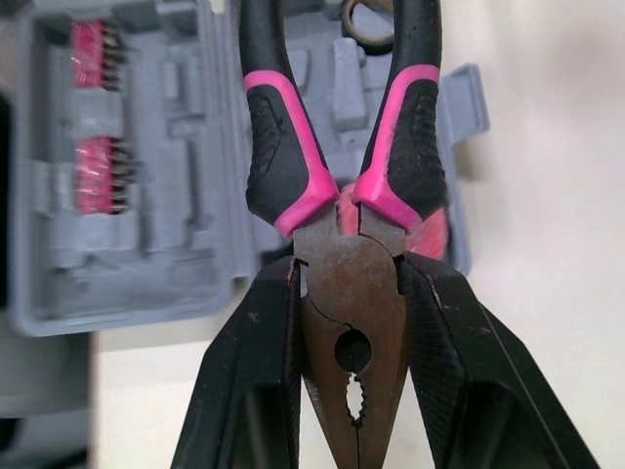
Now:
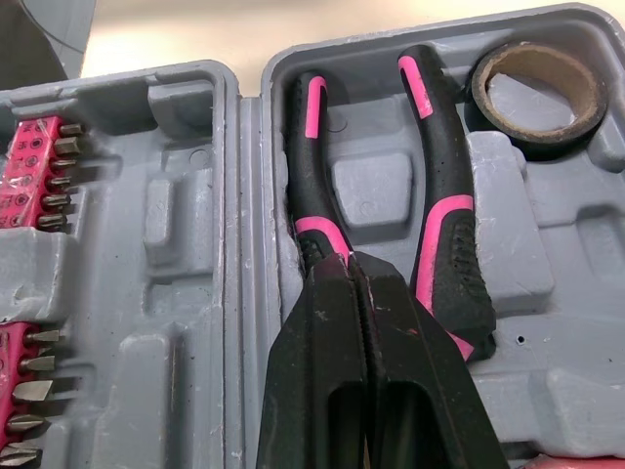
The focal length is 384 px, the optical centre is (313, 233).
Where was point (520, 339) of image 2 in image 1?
[352, 140]
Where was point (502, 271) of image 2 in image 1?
[344, 109]
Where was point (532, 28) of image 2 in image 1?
out of view
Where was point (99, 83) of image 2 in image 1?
[124, 1]
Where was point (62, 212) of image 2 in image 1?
[115, 81]
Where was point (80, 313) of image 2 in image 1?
[135, 133]
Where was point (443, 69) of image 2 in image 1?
[328, 0]
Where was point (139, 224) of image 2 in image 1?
[160, 88]
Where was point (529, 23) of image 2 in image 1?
out of view
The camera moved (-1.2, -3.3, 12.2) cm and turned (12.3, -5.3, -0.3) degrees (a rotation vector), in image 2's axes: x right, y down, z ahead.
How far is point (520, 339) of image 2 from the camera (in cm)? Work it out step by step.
Same point in image 1: (352, 140)
Lens distortion: small
Corrected for the turn = (352, 140) rotated by (-12.3, 5.3, 0.3) degrees = (387, 224)
Parallax in x = 387 - 520 = -133 px
Pixels from centre = 387 - 313 = 74 px
Depth = (focal length * move right - pixels from centre * move ahead) / parallax = (384 * (-1.2) - 74 * 12.2) / (-133) = (-460.8 - 902.8) / (-133) = -1363.6 / (-133) = 10.3 cm
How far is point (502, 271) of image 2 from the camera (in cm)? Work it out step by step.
Same point in image 1: (344, 109)
Lens distortion: small
Corrected for the turn = (344, 109) rotated by (-12.3, 5.3, 0.3) degrees = (378, 195)
Parallax in x = 378 - 502 = -124 px
Pixels from centre = 378 - 313 = 65 px
Depth = (focal length * move right - pixels from centre * move ahead) / parallax = (384 * (-1.2) - 65 * 12.2) / (-124) = (-460.8 - 793) / (-124) = -1253.8 / (-124) = 10.1 cm
